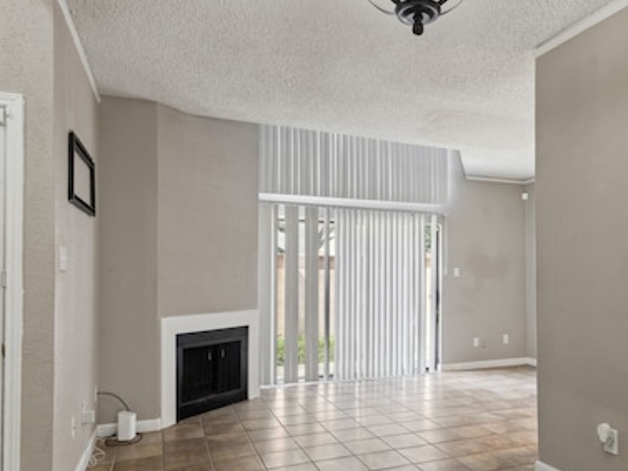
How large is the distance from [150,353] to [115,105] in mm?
1989

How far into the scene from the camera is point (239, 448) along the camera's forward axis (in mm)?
3811

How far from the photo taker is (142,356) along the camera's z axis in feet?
14.4

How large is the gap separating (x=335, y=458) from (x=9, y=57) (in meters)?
2.93

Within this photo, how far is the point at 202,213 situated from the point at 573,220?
3.18 m

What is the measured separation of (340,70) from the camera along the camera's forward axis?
3692mm

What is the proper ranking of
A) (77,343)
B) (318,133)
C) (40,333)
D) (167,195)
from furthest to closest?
(318,133), (167,195), (77,343), (40,333)

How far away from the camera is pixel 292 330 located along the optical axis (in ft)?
19.5

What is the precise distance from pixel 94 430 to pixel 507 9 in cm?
389

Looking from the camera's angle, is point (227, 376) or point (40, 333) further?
point (227, 376)

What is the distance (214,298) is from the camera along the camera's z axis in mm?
4921

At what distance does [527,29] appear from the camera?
293cm

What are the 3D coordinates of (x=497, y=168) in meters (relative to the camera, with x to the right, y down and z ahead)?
(2.35, -0.85, 6.47)

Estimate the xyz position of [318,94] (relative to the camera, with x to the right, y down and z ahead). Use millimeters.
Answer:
(60, -1084, 4152)

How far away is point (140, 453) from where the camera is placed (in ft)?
12.5

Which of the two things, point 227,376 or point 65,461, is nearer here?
point 65,461

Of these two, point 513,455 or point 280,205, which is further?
point 280,205

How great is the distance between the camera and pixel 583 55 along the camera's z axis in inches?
110

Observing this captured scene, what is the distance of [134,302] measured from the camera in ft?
14.5

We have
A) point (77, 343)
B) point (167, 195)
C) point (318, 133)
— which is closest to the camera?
point (77, 343)

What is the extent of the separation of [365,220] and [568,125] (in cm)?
356

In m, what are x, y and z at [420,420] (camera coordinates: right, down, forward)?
(0.93, 1.62, 4.39)

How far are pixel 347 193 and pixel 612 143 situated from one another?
369 centimetres
